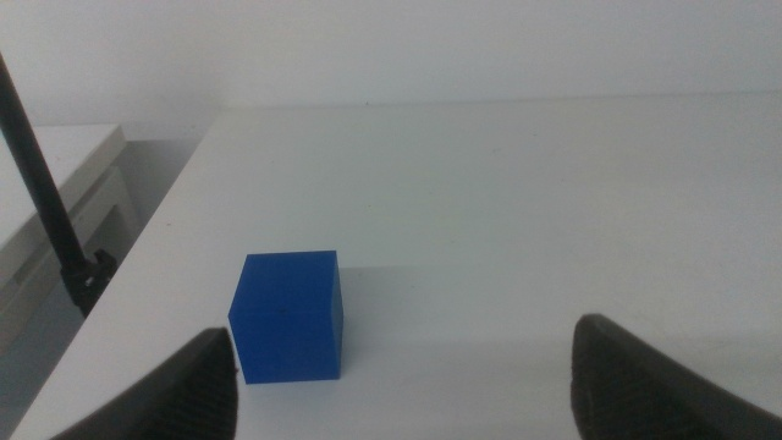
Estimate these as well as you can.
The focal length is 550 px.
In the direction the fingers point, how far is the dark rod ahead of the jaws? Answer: ~0.286 m
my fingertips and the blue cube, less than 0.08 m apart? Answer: no
